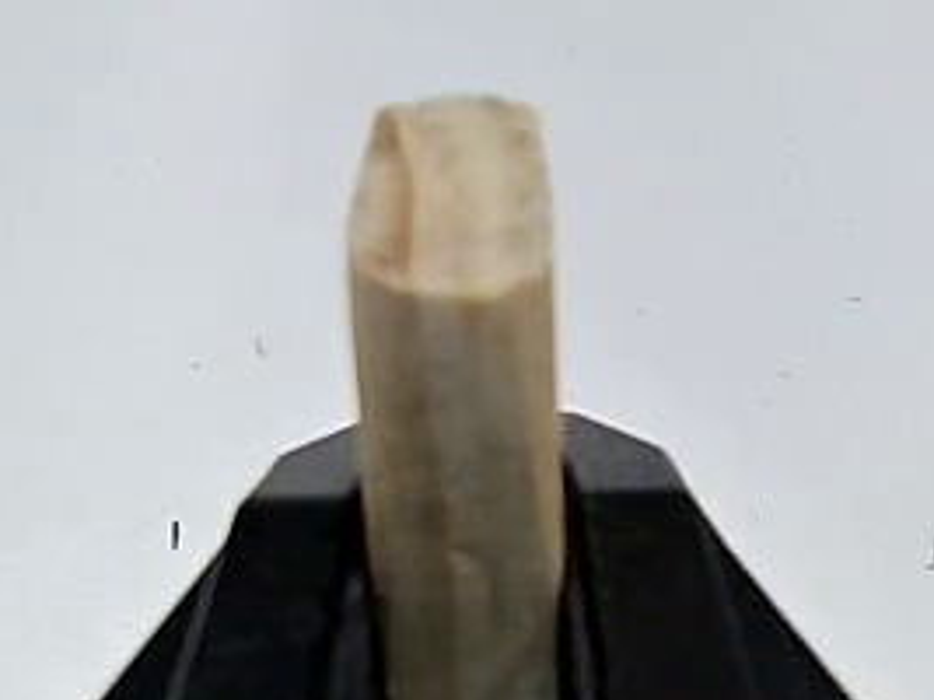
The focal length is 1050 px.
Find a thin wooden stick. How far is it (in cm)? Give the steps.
Location: (456, 204)
Opposite edges: (387, 665), (551, 657)
Size in pixels = sqrt((551 - 387)**2 + (665 - 657)**2) = 164 px
Physical size ~ 1.1 cm
Distance = focal length * physical size / size in pixels = 1050 * 1.1 / 164 = 7.0 cm
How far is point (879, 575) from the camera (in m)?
0.242
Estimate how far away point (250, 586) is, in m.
0.069
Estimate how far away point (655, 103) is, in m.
0.309
